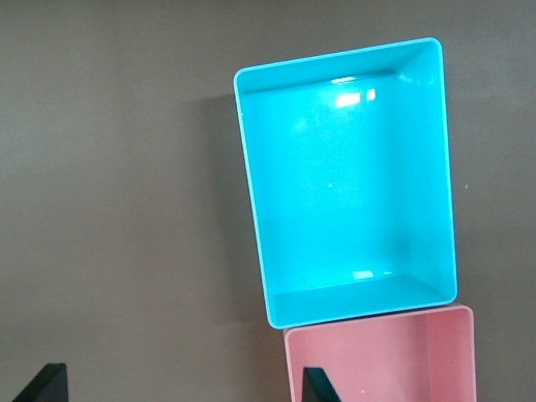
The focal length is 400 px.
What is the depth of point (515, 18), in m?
0.538
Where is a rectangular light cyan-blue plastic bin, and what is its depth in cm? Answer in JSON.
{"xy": [344, 130], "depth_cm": 56.4}
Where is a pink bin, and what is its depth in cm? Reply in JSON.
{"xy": [399, 368], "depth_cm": 60.8}
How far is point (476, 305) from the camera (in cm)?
59.7
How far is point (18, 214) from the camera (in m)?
0.586
